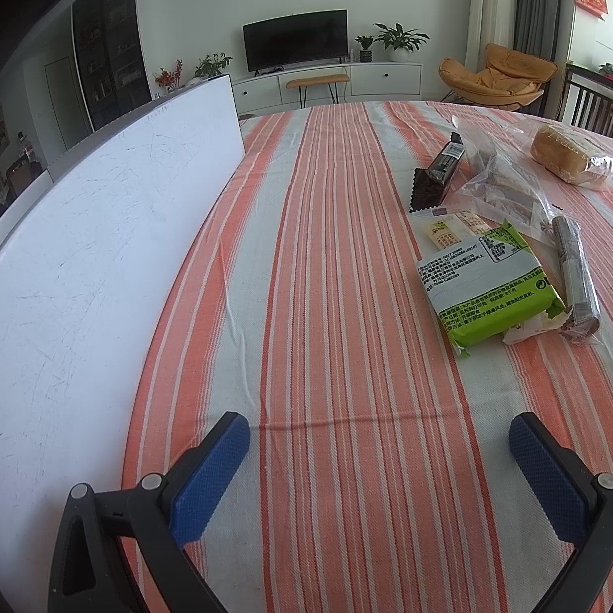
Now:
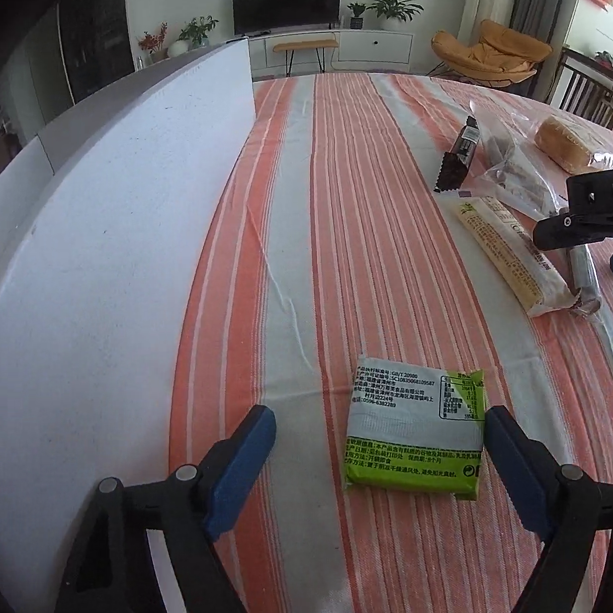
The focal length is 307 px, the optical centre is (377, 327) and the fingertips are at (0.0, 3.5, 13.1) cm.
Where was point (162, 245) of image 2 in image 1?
[125, 279]
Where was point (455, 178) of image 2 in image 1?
[431, 196]
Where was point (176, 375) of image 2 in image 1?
[136, 402]
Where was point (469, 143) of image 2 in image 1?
[449, 159]
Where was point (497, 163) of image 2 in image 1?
[477, 176]
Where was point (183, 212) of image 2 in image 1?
[150, 248]
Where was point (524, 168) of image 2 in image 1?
[508, 178]
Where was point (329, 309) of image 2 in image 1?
[278, 342]
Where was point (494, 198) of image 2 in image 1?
[472, 213]
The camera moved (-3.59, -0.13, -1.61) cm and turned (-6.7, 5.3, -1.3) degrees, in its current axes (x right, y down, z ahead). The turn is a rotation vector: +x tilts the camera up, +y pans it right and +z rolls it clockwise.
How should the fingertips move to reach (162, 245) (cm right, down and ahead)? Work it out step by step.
Match in image 1: (125, 279)
Lens distortion: too large to triangulate
Estimated depth ≈ 11.9 cm
Right of the camera ≈ -10.5 cm
Down from the camera ≈ -4.0 cm
Offset = (right, down, depth) - fingertips = (-10.5, -4.0, 11.9) - (0.0, 3.5, 13.1) = (-10.5, -7.5, -1.2) cm
Is that point where the fingertips would close? no
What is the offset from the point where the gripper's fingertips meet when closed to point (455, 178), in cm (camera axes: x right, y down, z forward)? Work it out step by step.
Match in image 1: (431, 196)
Lens distortion: too large to triangulate
Estimated depth ≈ 19.8 cm
Right of the camera ≈ 5.6 cm
Down from the camera ≈ -10.8 cm
Offset = (right, down, depth) - fingertips = (5.6, -10.8, 19.8) - (0.0, 3.5, 13.1) = (5.6, -14.3, 6.7) cm
Is that point where the fingertips would close? no
